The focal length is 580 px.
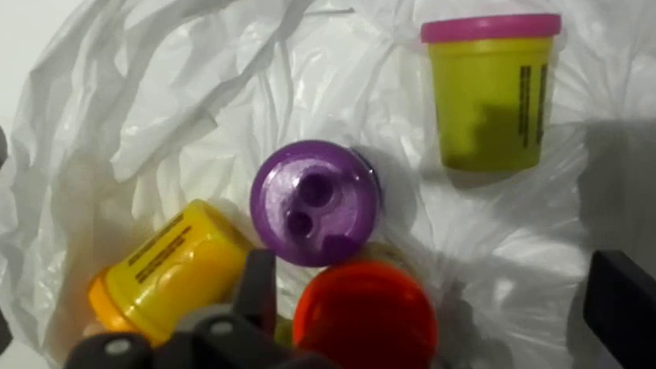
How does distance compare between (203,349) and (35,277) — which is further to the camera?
(35,277)

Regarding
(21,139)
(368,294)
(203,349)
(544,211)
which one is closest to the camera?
(203,349)

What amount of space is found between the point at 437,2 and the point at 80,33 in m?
0.139

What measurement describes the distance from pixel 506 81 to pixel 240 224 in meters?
0.126

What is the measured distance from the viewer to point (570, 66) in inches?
9.18

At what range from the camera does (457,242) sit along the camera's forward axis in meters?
0.249

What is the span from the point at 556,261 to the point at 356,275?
0.328ft

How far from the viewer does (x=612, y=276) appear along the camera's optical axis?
5.72 inches

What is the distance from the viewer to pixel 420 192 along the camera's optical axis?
250mm

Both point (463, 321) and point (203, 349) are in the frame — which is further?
point (463, 321)

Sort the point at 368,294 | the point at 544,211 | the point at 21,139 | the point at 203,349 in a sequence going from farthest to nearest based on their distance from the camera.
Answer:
the point at 544,211 > the point at 21,139 > the point at 368,294 > the point at 203,349

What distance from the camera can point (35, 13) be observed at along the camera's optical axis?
0.269 metres

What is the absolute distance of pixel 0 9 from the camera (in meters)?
0.270

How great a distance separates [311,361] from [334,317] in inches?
3.74

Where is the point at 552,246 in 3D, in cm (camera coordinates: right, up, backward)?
(9.5, -2.6, -24.5)

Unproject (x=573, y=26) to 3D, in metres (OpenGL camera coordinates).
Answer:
(0.096, 0.062, -0.228)

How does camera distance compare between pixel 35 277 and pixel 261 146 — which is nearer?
pixel 35 277

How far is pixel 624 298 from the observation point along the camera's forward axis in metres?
0.140

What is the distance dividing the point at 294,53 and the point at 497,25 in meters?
0.089

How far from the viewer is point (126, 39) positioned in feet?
0.727

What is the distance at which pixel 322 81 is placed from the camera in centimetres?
25.1

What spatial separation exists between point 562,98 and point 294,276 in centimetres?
13.5

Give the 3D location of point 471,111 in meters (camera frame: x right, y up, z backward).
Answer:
(0.052, 0.026, -0.210)
